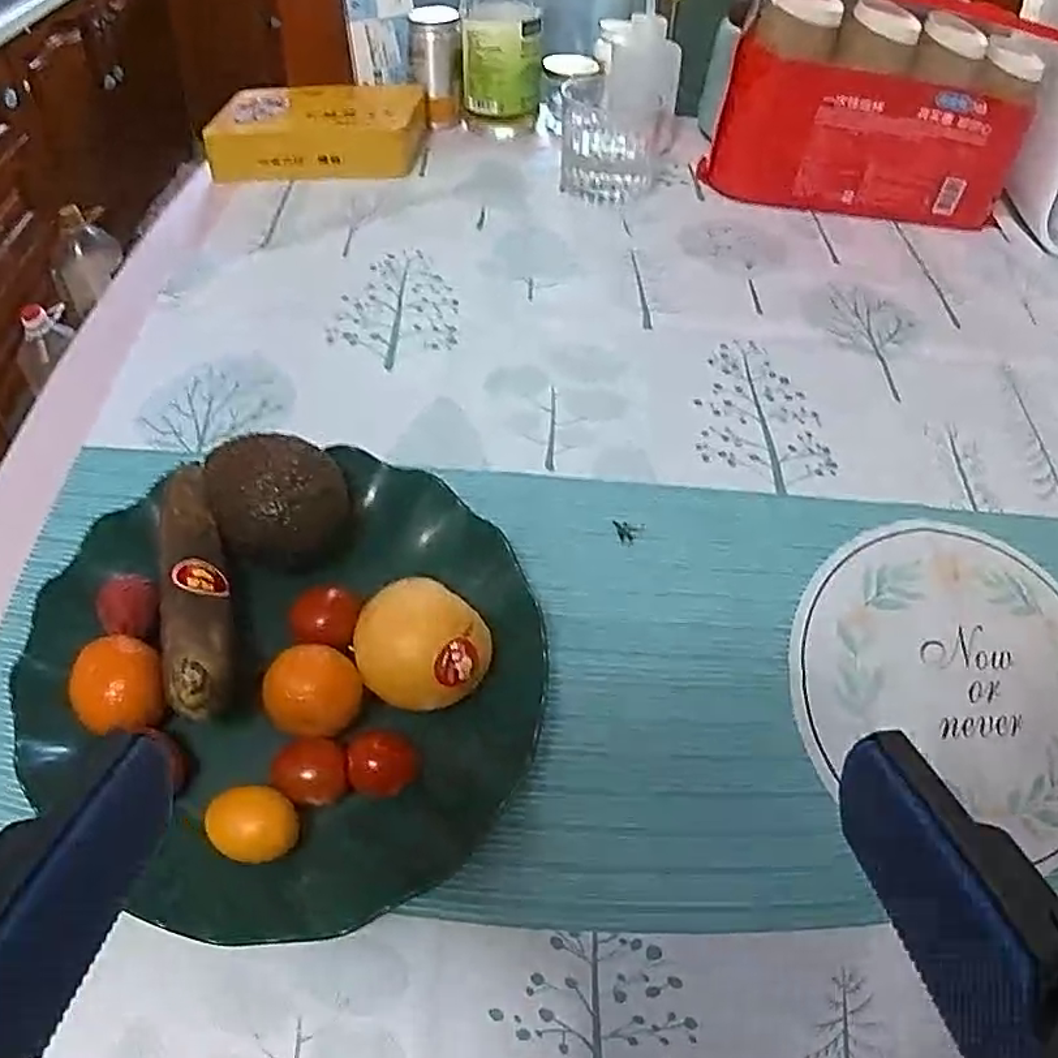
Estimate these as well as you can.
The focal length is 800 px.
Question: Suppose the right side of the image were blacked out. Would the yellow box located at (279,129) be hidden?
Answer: No

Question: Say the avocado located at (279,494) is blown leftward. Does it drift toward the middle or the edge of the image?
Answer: The edge

